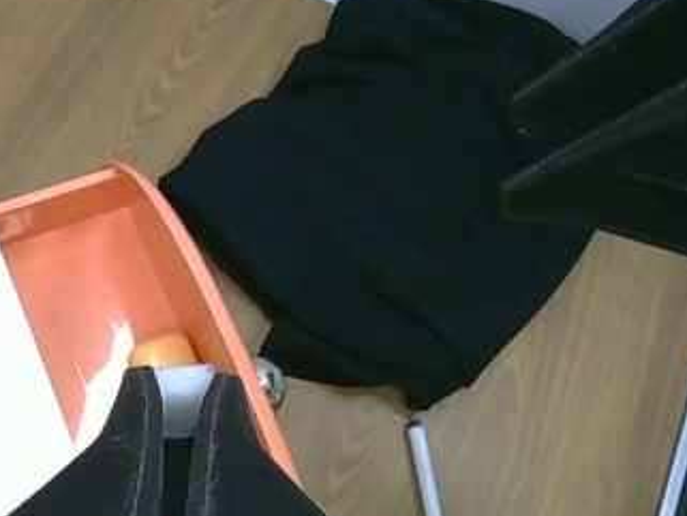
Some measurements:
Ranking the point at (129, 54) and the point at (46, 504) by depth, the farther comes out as the point at (129, 54).
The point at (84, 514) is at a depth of 3 inches.
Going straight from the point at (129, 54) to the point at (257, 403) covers 16 inches.
